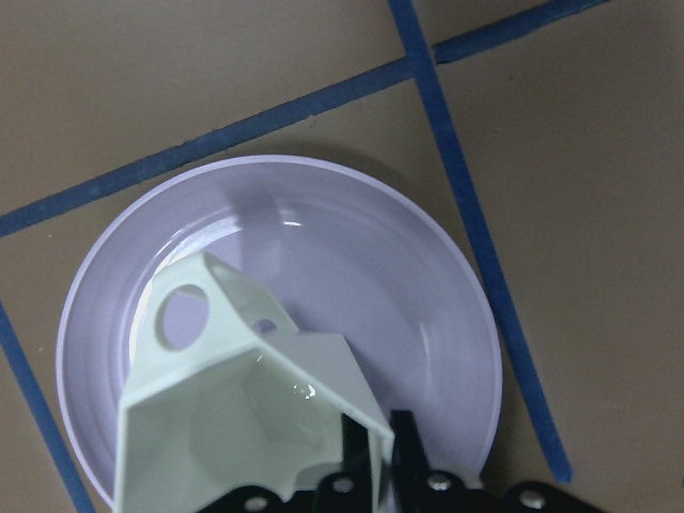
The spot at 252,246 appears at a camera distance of 23 centimeters.
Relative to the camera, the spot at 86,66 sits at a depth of 23 centimeters.
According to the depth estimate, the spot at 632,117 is 22 centimeters from the camera.
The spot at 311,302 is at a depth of 24 centimeters.
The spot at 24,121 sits 23 centimeters from the camera.
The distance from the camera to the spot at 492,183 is 23 centimeters.
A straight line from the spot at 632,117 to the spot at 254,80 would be 17 centimeters long.
